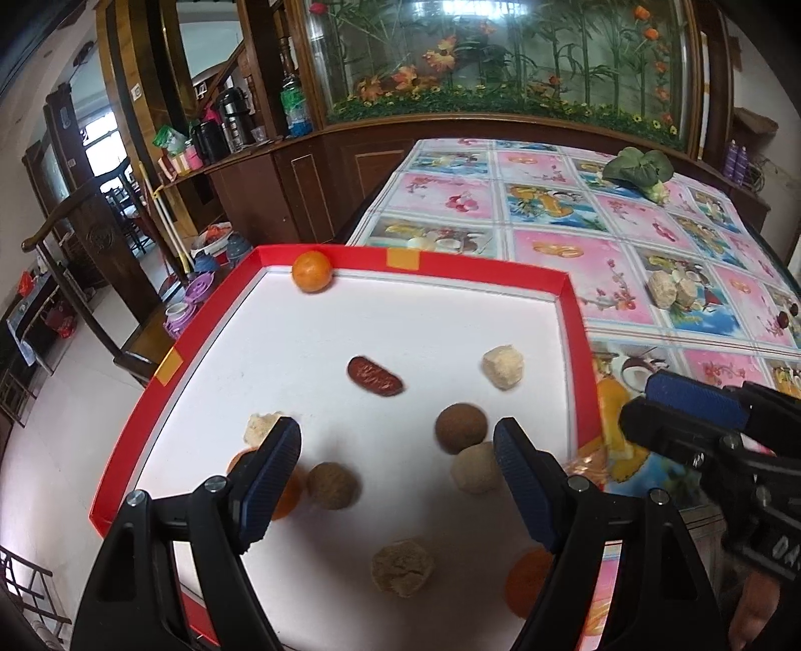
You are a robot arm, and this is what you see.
Which would a lidar pulse from the camera bounce back from sooner: the red date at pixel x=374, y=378 or the beige chunk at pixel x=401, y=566?
[a] the beige chunk
[b] the red date
[a]
If the camera were focused on the orange fruit at pixel x=313, y=270, would switching to the beige chunk mean focusing nearer?
[a] no
[b] yes
[b]
